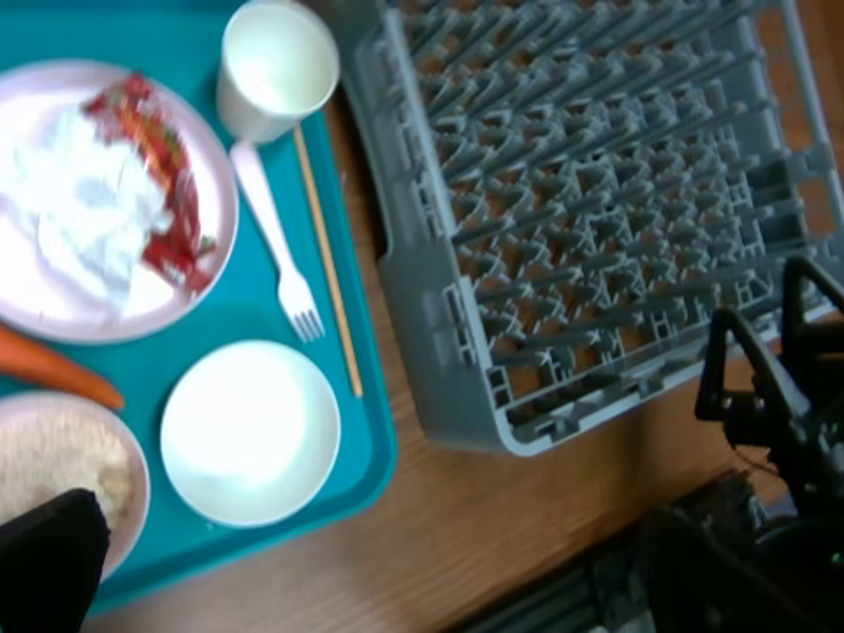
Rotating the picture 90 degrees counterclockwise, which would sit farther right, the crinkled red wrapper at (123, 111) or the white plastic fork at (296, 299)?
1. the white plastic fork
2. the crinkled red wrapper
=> 1
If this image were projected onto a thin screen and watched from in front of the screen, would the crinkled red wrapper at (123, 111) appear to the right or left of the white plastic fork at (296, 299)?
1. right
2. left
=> 2
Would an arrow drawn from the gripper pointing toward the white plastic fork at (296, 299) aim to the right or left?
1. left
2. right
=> 1
